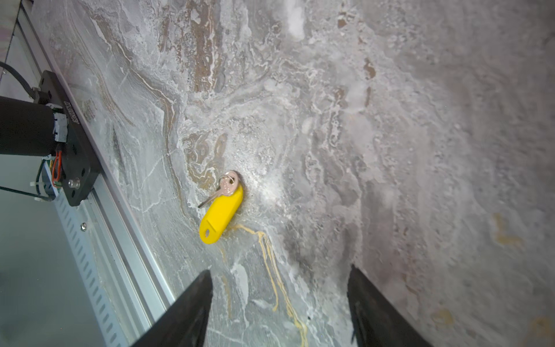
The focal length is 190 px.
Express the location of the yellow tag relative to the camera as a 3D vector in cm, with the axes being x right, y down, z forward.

(-4.7, 3.7, 14.3)

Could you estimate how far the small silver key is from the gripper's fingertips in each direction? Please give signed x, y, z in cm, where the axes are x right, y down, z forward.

(-3.6, -4.3, 5.5)

